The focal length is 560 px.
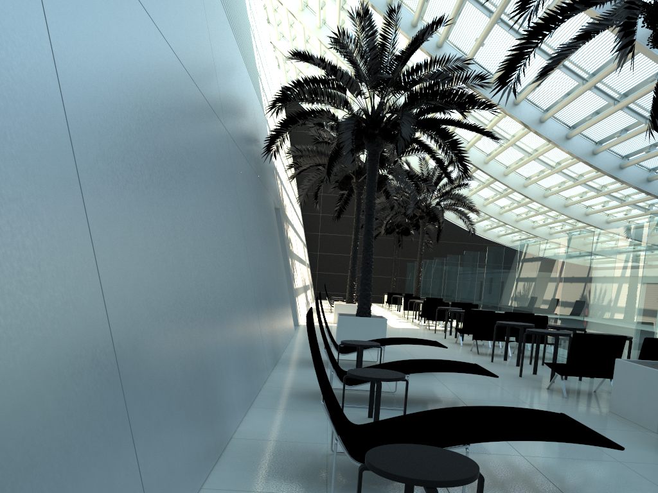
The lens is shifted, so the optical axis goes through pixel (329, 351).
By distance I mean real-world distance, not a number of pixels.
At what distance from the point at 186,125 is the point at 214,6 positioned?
14.5ft

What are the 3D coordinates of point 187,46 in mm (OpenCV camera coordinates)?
(-1377, -2959, 5445)

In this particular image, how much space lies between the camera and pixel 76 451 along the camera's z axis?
6.66 feet

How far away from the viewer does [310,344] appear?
134 inches

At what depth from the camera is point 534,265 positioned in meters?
14.0

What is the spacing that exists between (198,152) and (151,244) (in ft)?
7.32

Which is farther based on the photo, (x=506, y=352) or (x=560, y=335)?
(x=506, y=352)

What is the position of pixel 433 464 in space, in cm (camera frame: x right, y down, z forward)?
(50, 55, 271)

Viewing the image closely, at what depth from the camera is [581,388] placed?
8284mm

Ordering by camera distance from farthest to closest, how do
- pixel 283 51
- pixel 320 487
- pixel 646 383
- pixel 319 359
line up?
pixel 283 51 > pixel 646 383 > pixel 319 359 > pixel 320 487

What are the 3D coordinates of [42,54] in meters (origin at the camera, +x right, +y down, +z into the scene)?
(-1.16, -1.20, 2.26)

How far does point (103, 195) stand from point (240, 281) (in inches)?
149

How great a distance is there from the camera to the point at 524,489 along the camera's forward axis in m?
3.91

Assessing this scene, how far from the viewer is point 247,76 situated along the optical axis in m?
11.6

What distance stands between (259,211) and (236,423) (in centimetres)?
584

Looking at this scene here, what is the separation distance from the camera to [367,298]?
11.8 m

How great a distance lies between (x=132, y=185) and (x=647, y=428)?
18.3 ft

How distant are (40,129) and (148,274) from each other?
111cm

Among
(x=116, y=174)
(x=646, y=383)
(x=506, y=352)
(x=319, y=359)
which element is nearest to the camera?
(x=116, y=174)

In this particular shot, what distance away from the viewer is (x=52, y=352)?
1.97 m

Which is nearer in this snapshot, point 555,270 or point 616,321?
point 616,321

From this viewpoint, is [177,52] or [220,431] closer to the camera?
[220,431]

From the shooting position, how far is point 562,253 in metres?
12.6
